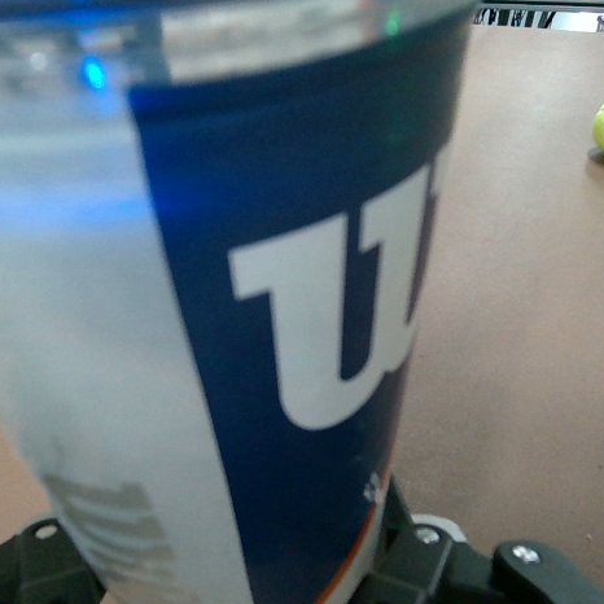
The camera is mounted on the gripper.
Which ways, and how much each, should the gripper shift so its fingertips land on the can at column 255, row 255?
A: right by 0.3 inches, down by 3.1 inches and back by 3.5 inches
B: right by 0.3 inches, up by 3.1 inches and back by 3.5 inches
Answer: B
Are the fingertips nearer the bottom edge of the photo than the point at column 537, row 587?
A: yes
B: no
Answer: B
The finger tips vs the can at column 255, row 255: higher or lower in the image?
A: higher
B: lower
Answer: B
